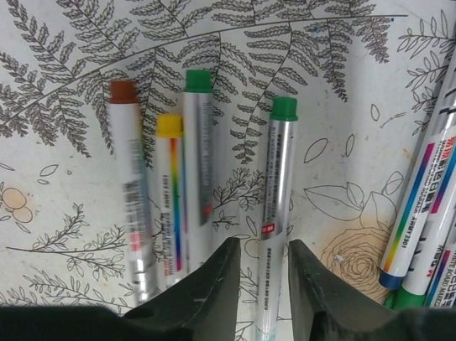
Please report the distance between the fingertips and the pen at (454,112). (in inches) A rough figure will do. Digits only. 3
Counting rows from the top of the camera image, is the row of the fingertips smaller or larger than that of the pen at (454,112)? larger
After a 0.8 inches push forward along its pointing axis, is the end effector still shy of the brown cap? yes
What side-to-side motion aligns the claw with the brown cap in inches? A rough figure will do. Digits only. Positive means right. -2
